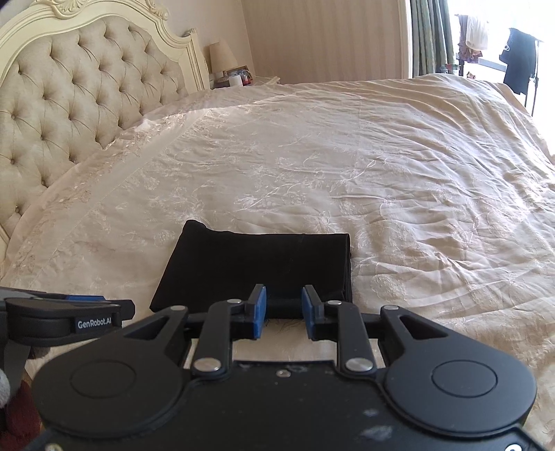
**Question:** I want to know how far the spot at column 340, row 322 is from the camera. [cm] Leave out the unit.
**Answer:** 7.8

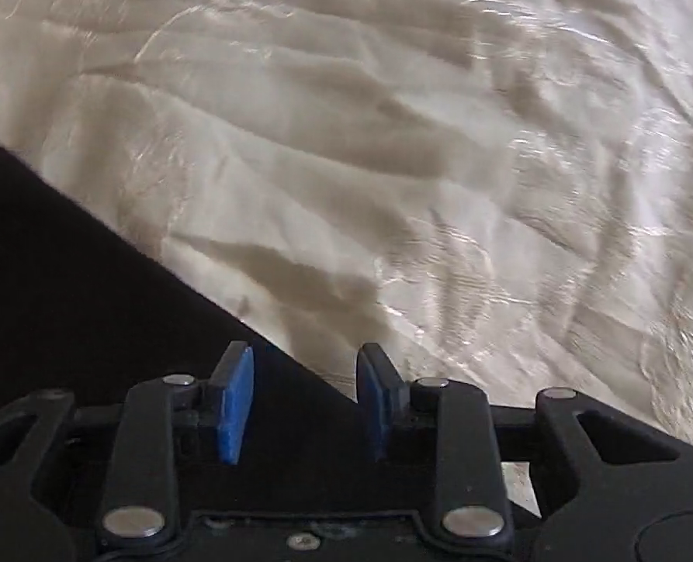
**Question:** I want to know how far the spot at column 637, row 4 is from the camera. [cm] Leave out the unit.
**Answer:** 21.9

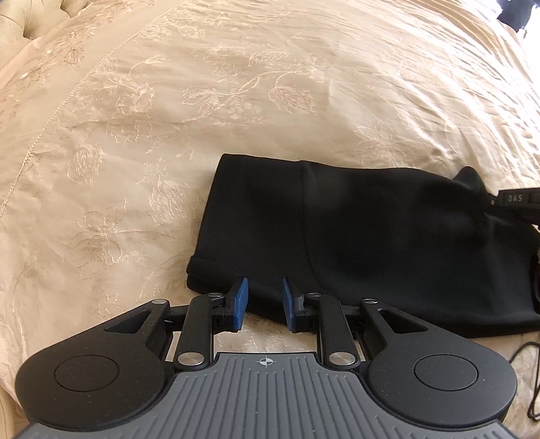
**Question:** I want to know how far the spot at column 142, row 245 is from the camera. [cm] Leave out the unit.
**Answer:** 20.0

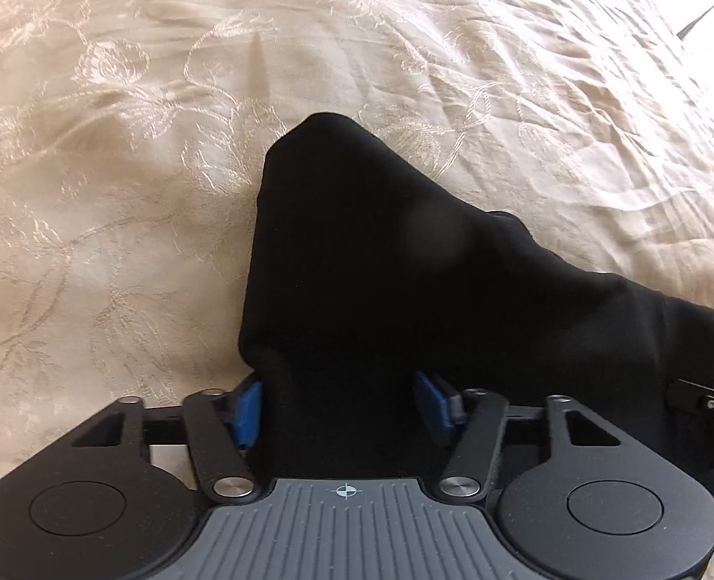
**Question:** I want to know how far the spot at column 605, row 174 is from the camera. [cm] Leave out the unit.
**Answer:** 23.1

